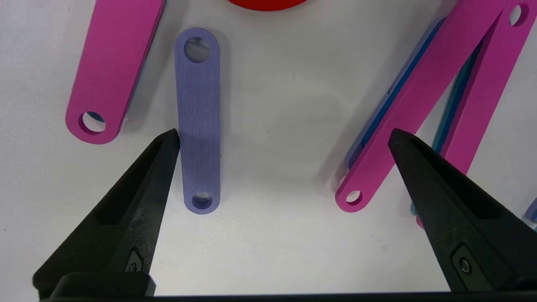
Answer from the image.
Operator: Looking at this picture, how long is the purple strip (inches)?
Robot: approximately 3.4 inches
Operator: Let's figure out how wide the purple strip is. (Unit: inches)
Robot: approximately 0.7 inches
